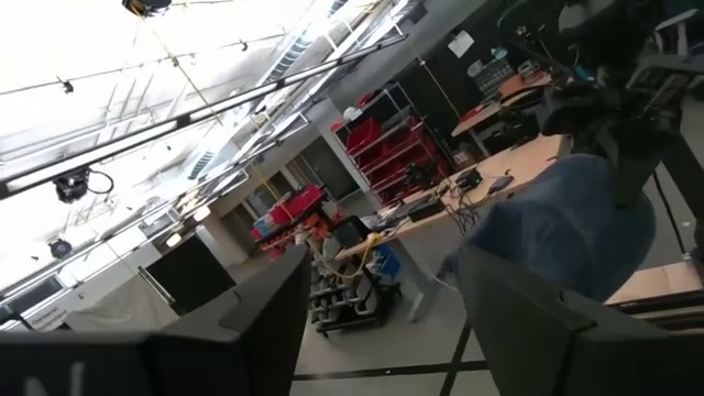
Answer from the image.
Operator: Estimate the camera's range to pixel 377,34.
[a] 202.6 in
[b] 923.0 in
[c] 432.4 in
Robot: [a]
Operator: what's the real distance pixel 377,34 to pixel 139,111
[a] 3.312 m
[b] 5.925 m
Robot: [a]
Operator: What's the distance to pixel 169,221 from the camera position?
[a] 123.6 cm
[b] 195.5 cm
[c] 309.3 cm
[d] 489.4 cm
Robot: [d]
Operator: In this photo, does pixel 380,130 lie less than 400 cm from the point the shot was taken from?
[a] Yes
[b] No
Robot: [b]
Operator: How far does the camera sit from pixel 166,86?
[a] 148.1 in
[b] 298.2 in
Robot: [a]
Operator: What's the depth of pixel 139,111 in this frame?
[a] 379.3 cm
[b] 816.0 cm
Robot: [a]
